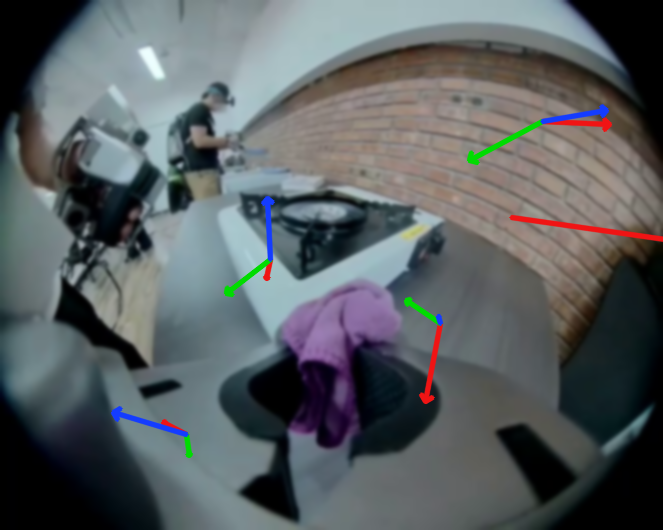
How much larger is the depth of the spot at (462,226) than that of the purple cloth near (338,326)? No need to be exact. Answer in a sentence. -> In this image, the spot at (462,226) is behind the purple cloth near (338,326) by roughly 37 cm.
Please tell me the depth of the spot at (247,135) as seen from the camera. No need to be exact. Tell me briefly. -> The camera depth at the spot at (247,135) is 227 cm.
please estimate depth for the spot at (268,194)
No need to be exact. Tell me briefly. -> The camera depth at the spot at (268,194) is 64 cm.
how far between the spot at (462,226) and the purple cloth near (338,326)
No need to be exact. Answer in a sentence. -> The Euclidean distance from the spot at (462,226) to the purple cloth near (338,326) measures 63 cm.
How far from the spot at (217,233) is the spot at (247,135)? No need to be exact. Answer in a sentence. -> The spot at (247,135) and the spot at (217,233) sit about 330 cm from each other.
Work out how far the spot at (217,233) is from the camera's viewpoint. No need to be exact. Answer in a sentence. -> From where the picture was taken, the spot at (217,233) is about 34 cm away.
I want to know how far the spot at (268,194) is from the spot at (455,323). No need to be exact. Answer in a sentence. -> Measured in 3D, the distance from the spot at (268,194) to the spot at (455,323) is 75 cm.
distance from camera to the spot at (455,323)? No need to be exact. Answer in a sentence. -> Judging by eye, the spot at (455,323) is 17 cm from the camera.
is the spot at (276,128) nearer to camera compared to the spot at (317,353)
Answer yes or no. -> no
